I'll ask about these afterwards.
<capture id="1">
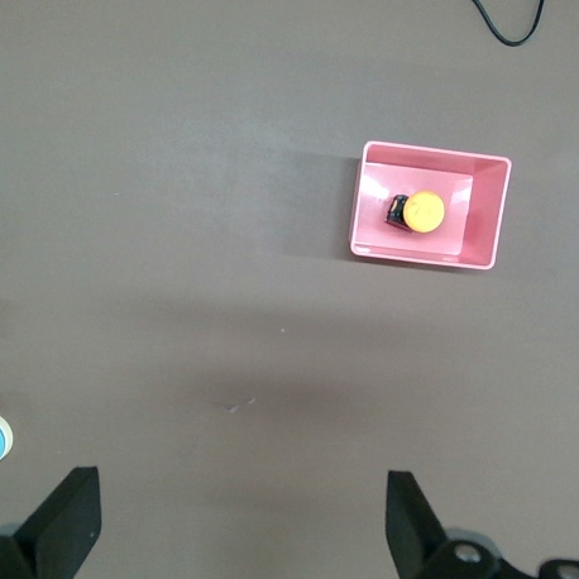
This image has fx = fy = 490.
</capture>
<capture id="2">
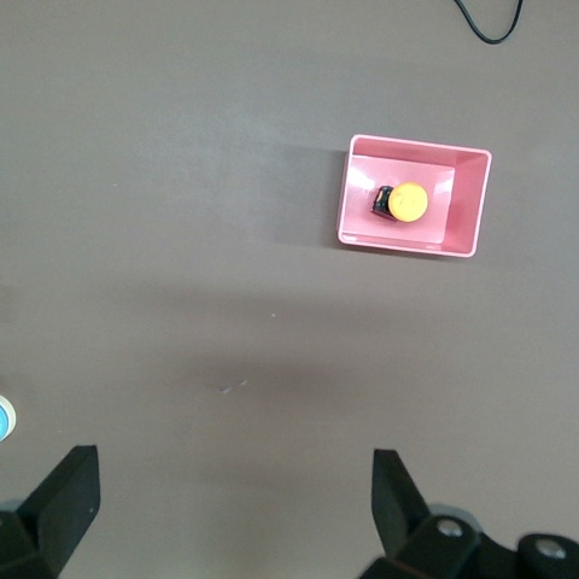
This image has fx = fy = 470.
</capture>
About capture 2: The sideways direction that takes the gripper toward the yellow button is right.
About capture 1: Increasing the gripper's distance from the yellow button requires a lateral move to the left.
